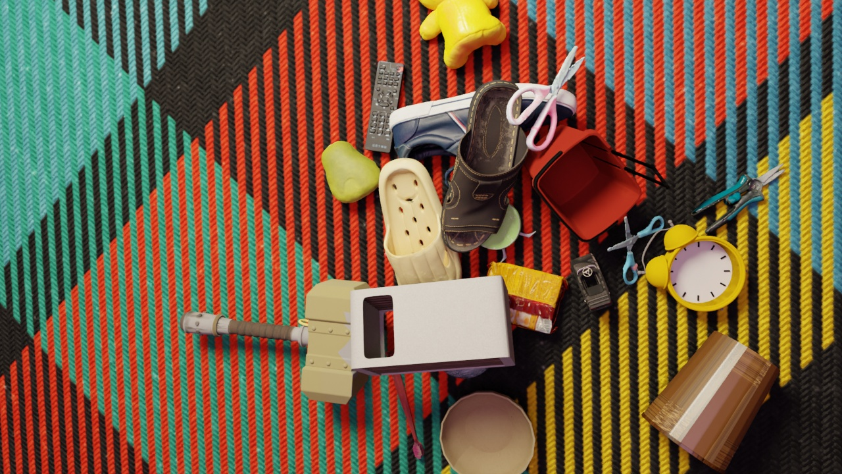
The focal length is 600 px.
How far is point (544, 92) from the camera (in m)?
0.847
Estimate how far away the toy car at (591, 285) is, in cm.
94.1
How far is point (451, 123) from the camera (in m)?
0.884
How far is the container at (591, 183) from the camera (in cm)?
85.5
